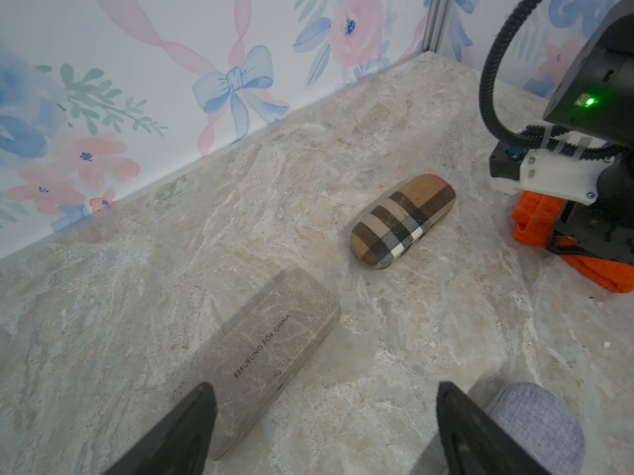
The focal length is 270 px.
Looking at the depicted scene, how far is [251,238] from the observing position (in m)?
0.360

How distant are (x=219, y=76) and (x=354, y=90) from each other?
26.6 centimetres

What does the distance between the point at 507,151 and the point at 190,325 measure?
37.2 cm

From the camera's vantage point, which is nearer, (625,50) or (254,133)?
(625,50)

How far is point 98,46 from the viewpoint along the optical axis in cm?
33.0

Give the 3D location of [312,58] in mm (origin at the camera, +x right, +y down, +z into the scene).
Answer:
(-7, -318, 512)

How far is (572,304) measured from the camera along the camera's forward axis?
28.0cm

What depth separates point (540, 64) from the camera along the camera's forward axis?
524 millimetres

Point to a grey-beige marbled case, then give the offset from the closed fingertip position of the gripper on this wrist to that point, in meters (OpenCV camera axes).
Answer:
[265, 354], offset (-0.050, 0.047, 0.148)

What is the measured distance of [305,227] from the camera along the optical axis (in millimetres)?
364

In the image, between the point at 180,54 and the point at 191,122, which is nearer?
the point at 180,54

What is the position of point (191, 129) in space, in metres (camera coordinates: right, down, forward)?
(-0.204, -0.166, 0.448)

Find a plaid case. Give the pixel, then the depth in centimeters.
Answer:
(403, 219), 31.3 centimeters

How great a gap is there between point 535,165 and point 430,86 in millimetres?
380

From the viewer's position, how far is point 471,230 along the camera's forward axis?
0.342 metres

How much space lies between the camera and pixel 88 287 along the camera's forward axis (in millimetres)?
336

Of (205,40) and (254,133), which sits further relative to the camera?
(254,133)

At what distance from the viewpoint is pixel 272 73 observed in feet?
1.581

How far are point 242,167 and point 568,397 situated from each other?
476 millimetres

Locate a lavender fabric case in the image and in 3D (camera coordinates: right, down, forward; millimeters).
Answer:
[536, 423], at (171, 136, 197)
